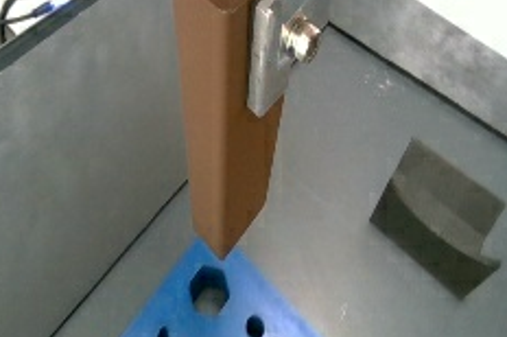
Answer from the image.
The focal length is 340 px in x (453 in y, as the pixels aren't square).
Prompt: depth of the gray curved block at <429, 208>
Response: 0.449m

